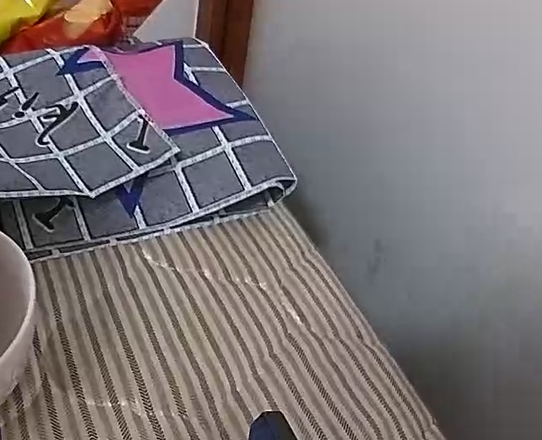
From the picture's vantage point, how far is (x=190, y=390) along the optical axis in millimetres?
259

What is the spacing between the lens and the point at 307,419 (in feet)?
0.863

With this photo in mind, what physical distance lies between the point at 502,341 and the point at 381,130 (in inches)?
8.29

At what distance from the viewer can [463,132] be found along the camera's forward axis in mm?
387

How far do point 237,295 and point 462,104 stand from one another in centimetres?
23.0

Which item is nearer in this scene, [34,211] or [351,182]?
[34,211]

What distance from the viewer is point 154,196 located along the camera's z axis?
1.169ft

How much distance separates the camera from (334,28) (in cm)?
49.4

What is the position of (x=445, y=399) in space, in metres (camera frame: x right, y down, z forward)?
(0.165, 0.151, 0.432)

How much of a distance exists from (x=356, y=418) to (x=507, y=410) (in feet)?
0.594

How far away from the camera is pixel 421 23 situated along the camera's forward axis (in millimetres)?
398

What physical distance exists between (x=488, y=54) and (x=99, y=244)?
0.311 meters

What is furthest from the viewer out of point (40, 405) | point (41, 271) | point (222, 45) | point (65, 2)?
point (222, 45)

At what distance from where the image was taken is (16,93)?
0.347m

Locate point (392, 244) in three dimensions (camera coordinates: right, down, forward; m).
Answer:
(0.115, 0.020, 0.481)

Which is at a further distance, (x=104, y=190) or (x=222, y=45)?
(x=222, y=45)

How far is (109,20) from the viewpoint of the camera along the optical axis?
1.288ft

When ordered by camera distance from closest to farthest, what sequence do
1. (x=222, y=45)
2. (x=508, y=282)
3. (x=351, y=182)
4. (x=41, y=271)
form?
1. (x=41, y=271)
2. (x=508, y=282)
3. (x=351, y=182)
4. (x=222, y=45)

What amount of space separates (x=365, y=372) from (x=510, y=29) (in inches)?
9.99

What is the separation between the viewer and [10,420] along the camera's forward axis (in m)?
0.215

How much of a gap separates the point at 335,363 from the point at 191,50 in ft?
0.952

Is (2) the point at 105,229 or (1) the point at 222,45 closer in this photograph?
(2) the point at 105,229

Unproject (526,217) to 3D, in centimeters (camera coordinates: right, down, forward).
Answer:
(18.8, -0.7, 34.7)
